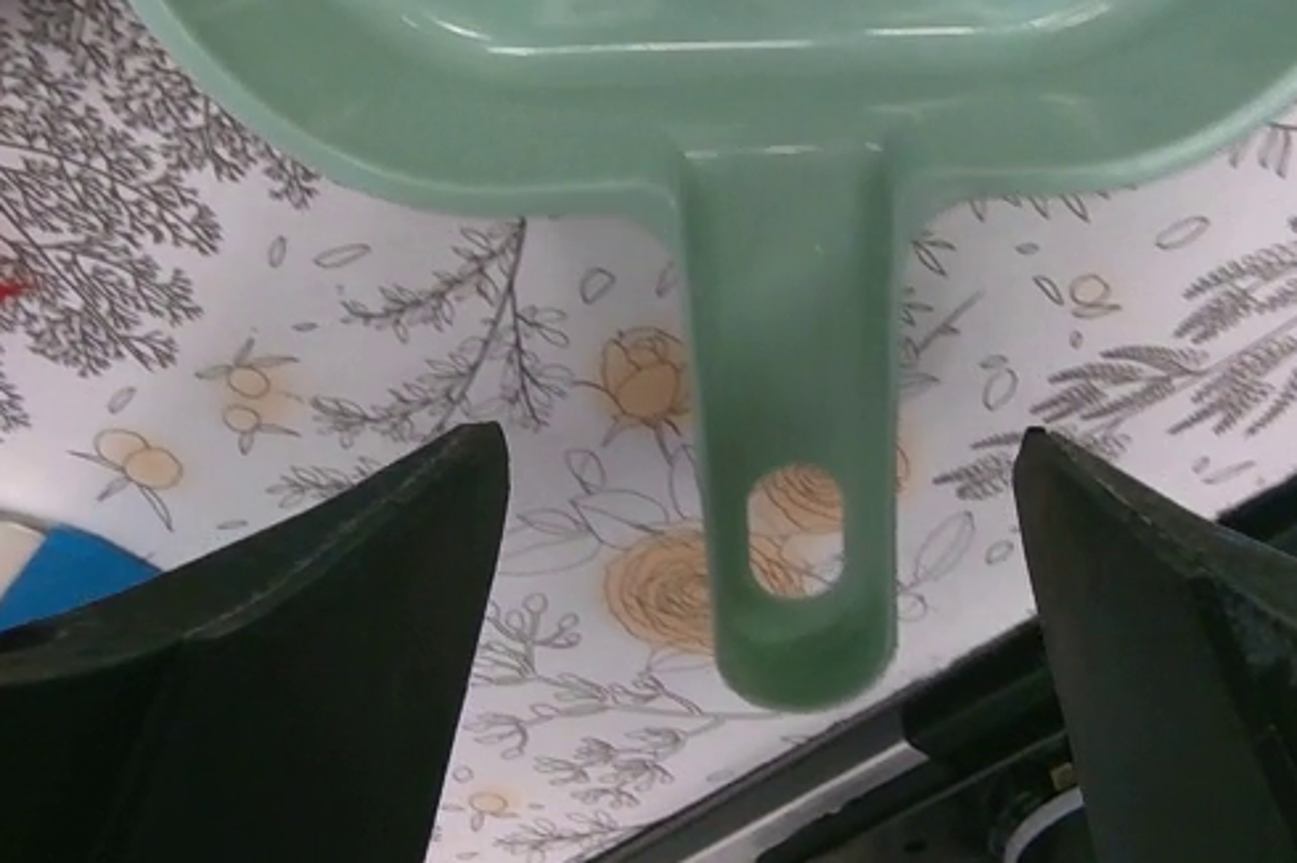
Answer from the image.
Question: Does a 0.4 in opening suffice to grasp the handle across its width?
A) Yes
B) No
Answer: B)

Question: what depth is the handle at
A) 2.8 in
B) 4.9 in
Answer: B)

